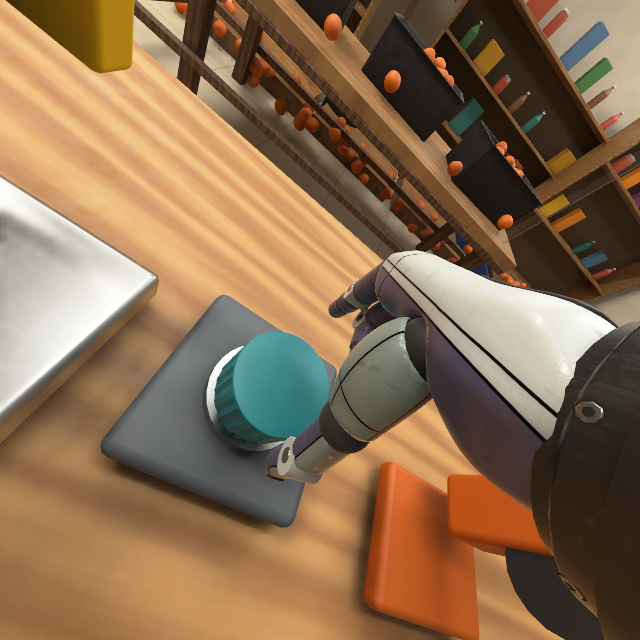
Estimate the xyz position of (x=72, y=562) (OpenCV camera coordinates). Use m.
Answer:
(-0.166, 0.163, 0.175)

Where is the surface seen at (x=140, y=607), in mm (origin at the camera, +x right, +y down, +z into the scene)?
(-126, 202, 183)

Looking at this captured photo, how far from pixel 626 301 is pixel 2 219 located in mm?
6229

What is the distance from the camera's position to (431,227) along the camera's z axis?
253.8 cm

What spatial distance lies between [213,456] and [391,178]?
8.699 feet

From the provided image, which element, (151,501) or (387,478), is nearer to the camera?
(151,501)

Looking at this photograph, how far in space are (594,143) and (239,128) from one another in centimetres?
440.9

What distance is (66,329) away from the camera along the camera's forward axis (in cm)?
18.2

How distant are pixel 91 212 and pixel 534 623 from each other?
2.629 ft

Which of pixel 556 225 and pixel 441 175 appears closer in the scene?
pixel 441 175

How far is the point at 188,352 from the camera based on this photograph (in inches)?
9.24

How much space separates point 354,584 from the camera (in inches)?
10.56

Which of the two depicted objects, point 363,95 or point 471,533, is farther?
point 363,95

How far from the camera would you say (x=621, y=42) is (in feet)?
9.197

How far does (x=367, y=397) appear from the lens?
0.279 ft

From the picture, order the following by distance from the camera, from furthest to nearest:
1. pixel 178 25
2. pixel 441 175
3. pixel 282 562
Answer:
pixel 178 25 → pixel 441 175 → pixel 282 562

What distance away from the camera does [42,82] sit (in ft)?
0.990

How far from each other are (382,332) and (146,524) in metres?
0.247

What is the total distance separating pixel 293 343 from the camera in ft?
0.735

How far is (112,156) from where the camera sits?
0.313 metres

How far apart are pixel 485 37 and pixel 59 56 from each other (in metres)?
4.468

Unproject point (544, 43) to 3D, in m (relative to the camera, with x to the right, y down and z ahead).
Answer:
(2.302, -2.835, 2.668)

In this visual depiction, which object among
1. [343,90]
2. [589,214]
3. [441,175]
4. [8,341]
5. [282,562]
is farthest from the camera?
[589,214]
